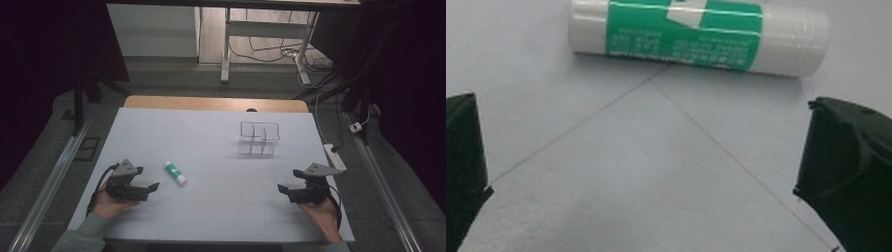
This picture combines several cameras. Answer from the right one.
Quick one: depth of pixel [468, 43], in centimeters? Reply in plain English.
I'd say 16.3 centimetres.

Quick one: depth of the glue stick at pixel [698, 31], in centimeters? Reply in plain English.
I'd say 15.5 centimetres.

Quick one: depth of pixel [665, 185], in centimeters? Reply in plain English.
I'd say 14.3 centimetres.

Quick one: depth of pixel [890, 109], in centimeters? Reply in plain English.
I'd say 17.8 centimetres.

